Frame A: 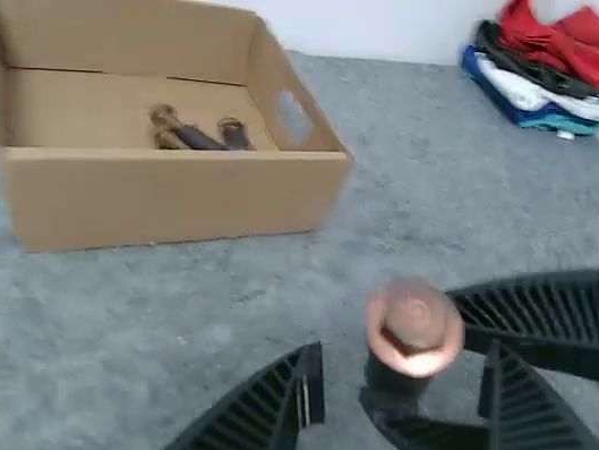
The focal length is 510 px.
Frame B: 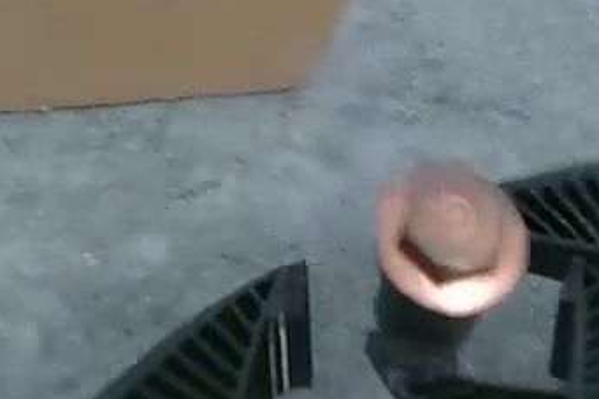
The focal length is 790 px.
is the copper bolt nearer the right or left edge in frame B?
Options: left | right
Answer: right
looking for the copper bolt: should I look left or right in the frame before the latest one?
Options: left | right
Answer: right
